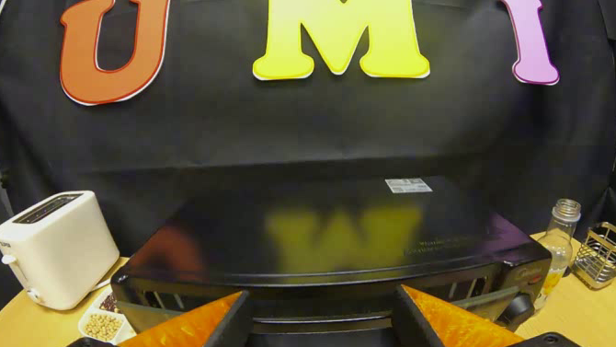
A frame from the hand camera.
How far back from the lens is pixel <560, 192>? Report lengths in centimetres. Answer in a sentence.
The distance between the lens and pixel <560, 192> is 53.5 centimetres.
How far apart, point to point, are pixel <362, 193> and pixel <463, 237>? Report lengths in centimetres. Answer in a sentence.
The real-world distance between pixel <362, 193> and pixel <463, 237> is approximately 11.6 centimetres.
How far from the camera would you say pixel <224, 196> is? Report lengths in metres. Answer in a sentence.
In this image, the depth of pixel <224, 196> is roughly 0.297 metres.
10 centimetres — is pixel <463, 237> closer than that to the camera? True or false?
False
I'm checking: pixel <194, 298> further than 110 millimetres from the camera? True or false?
True
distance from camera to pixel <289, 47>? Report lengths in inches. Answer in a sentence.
The distance between the lens and pixel <289, 47> is 17.2 inches.
